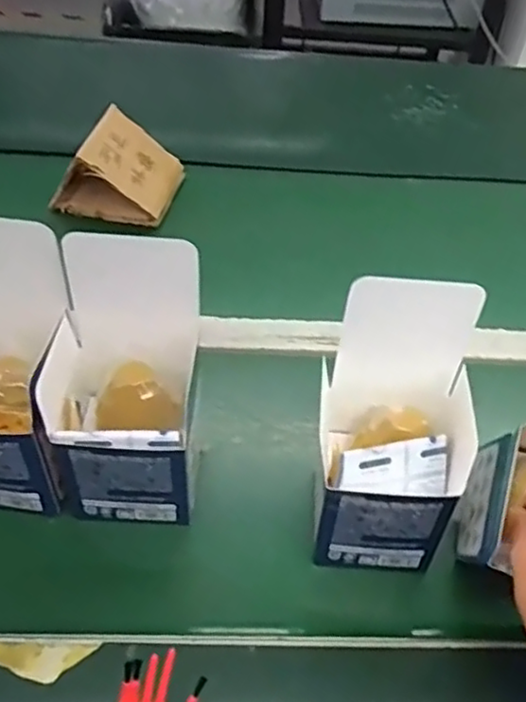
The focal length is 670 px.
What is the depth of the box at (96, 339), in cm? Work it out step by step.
Edges: (122, 234), (109, 520)
Actual span: about 18.7 cm
Span in the image = sqrt((122 - 109)^2 + (520 - 234)^2) = 286 px
Distance from the camera = focal length * actual span / span in the image = 670 * 18.7 / 286 = 43.8 cm
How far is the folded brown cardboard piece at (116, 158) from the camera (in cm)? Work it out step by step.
Edges: (115, 104), (59, 212)
Actual span: about 12.7 cm
Span in the image = sqrt((115 - 59)^2 + (212 - 104)^2) = 122 px
Distance from the camera = focal length * actual span / span in the image = 670 * 12.7 / 122 = 69.7 cm
